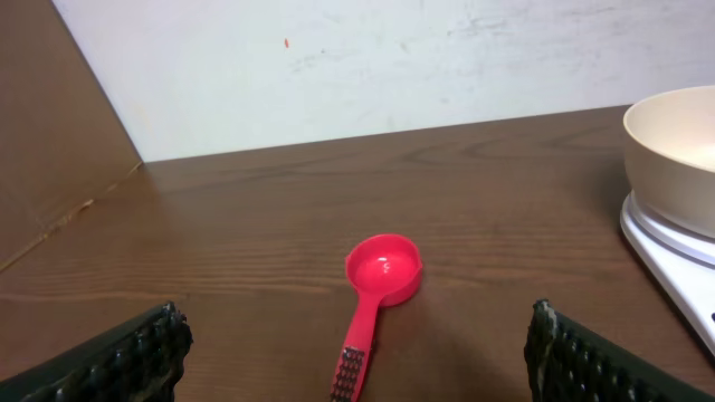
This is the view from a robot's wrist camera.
<question>To push the small white scale at 676,251 off the nearer of the photo's left and right edges, which side of it do I poke, right or left?</question>
<answer>left</answer>
<question>To move the small white scale at 676,251 away from the middle of the image, do I slide it right or left?</question>
<answer>right</answer>
